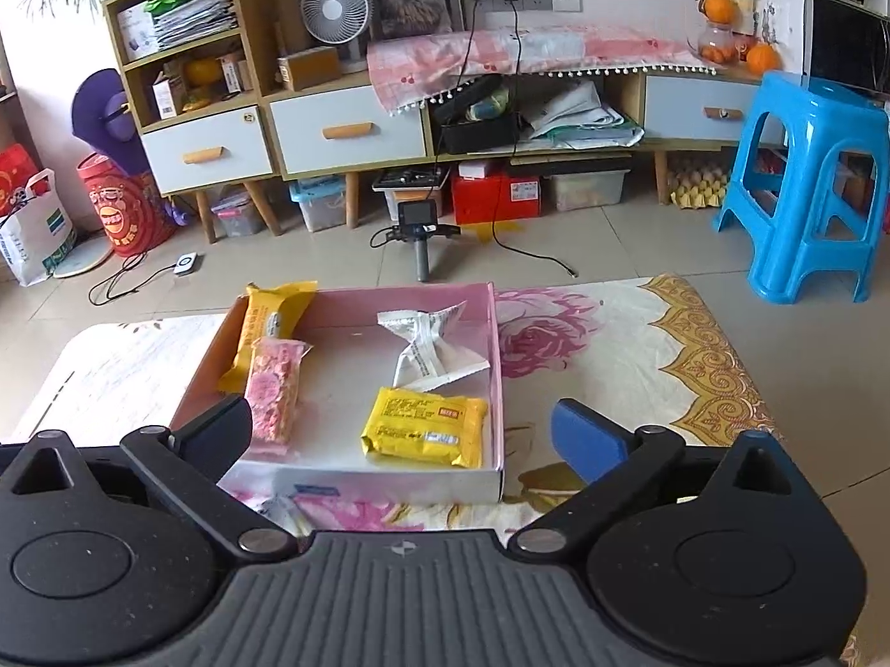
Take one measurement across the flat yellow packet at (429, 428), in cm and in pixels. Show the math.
Real size ≈ 8.5 cm
Edge pixels: (367, 420), (483, 435)
Apparent size = √((483 − 367)² + (435 − 420)²) = 117 px
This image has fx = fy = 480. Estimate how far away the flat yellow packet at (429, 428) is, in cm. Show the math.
Depth = focal length × real size ÷ apparent size = 480 × 8.5 ÷ 117 = 34.9 cm
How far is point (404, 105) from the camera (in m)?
1.041
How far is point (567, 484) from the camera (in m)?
0.295
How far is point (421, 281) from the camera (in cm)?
104.8
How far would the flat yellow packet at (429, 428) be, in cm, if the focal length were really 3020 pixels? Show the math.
Depth = focal length × real size ÷ apparent size = 3020 × 8.5 ÷ 117 = 219.4 cm
